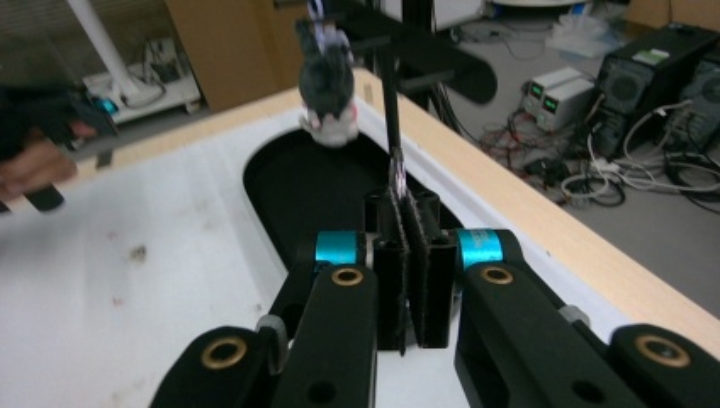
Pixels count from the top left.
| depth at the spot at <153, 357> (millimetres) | 299 |
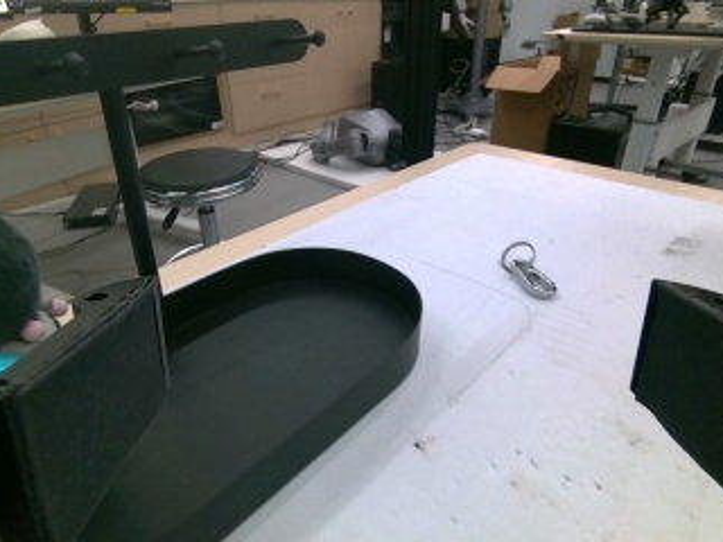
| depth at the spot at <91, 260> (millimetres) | 1811 |
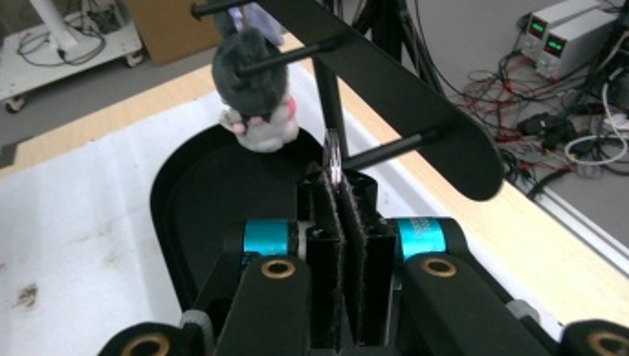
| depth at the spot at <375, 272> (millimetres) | 81 |
